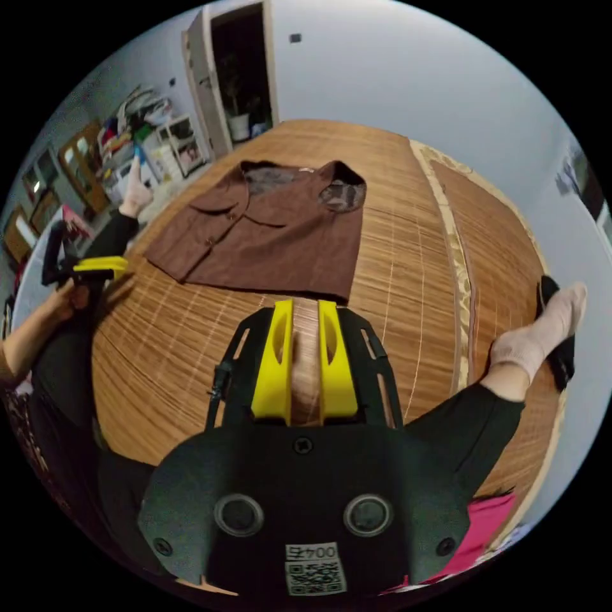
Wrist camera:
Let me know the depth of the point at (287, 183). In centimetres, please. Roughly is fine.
45 centimetres.

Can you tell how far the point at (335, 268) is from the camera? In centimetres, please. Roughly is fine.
32 centimetres.

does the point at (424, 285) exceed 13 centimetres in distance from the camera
Yep.

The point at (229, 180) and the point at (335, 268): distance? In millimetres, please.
440 millimetres.

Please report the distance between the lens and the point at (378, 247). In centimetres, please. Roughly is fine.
35 centimetres.

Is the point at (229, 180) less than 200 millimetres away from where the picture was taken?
Nope.

